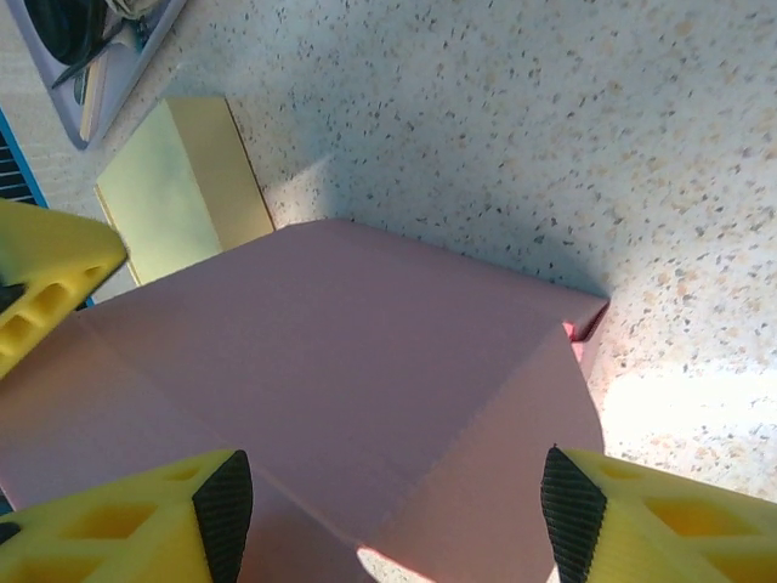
In a straight line, how far is the paper box near (395, 379) from the fingertips?
A. 69 millimeters B. 48 millimeters C. 23 millimeters D. 33 millimeters
B.
In the gripper's frame of reference, is the lilac tray near (128, 63) up or down from the jaws' axis, and how much?
A. 73 millimeters up B. 73 millimeters down
A.
Ignoring left-right and up-down, how far ahead of the fingers along the gripper's axis is the lilac tray near (128, 63)?
A. 704 millimeters B. 324 millimeters C. 1037 millimeters D. 478 millimeters
B.
